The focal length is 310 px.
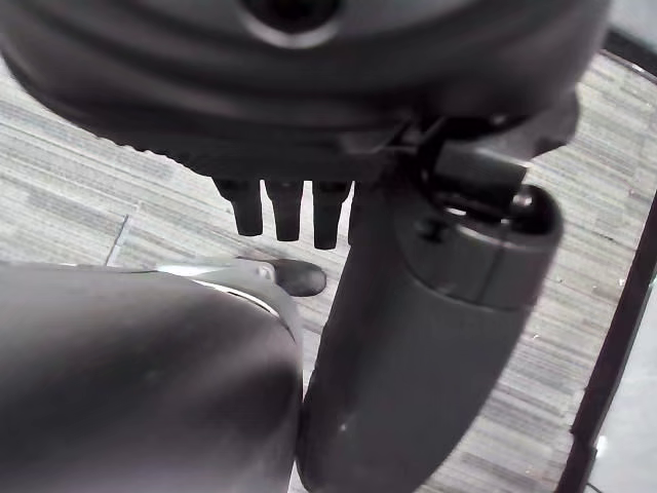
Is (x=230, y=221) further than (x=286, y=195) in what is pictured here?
Yes

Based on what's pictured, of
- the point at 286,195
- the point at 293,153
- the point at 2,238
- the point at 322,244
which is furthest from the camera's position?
the point at 2,238

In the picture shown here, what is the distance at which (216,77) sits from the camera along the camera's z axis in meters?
0.048

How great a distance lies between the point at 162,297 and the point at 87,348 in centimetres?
2.6

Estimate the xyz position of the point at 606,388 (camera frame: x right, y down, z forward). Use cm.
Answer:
(57.3, 26.9, 62.6)

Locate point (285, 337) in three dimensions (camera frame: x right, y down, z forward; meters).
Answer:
(-0.015, 0.029, 0.111)

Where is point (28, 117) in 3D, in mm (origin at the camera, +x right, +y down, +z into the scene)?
(-592, -277, 600)

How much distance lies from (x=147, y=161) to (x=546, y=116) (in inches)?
27.75

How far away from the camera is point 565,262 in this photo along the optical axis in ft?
2.103

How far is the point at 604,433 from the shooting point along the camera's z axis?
2.071 feet

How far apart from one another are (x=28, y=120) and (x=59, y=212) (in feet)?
0.640

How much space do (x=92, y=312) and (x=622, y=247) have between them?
89.6 centimetres

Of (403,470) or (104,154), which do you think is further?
(104,154)

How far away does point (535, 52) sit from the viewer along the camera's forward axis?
0.044 meters

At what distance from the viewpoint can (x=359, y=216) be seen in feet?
0.249

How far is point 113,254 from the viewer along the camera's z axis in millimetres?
600

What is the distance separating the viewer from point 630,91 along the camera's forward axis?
2.186 feet

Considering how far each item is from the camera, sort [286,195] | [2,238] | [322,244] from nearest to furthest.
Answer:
[286,195] < [322,244] < [2,238]

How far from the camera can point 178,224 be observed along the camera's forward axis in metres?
0.609

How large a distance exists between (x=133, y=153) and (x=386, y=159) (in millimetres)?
702

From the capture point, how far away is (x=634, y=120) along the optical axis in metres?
0.664

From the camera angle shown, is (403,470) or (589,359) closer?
(403,470)

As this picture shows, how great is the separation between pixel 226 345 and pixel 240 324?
0.012 meters
